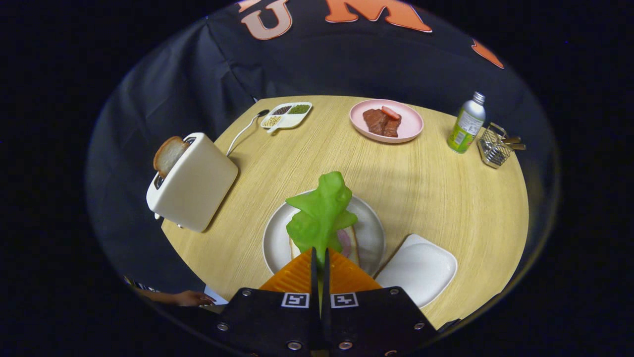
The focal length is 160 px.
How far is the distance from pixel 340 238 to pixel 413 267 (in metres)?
0.14

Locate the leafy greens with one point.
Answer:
[321,213]

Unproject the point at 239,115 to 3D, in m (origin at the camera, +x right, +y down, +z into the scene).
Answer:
(-0.529, -0.512, 0.863)

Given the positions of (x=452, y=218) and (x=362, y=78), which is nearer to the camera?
(x=452, y=218)

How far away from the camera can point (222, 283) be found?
0.747ft

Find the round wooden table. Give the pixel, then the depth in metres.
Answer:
(436,198), 0.253 metres

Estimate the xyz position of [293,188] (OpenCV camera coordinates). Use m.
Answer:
(-0.057, 0.008, 0.326)

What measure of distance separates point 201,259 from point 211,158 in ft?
0.88

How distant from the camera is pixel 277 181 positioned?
345mm

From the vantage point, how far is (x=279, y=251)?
0.786 feet

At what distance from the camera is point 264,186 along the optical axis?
0.34 meters

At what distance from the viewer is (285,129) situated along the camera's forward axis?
452 millimetres

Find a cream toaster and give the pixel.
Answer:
(194, 183)

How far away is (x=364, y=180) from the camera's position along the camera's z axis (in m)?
0.31

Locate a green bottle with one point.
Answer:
(465, 125)

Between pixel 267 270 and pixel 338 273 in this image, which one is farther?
pixel 267 270

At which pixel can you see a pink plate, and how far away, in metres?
(411, 130), 0.352 metres

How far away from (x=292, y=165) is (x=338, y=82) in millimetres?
494

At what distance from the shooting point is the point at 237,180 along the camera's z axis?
36.9 cm

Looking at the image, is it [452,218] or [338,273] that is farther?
[452,218]

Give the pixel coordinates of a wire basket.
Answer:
(494, 146)

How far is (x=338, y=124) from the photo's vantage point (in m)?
0.42

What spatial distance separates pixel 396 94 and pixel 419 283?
2.143 ft
